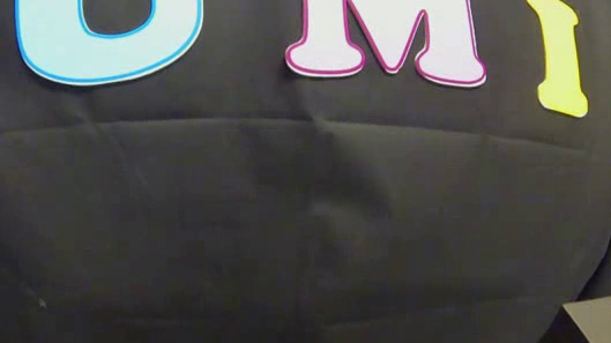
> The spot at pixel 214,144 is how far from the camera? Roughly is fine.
49 cm.
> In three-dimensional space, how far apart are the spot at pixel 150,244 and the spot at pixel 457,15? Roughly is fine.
63 cm.
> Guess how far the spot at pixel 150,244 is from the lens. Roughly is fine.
50 cm.
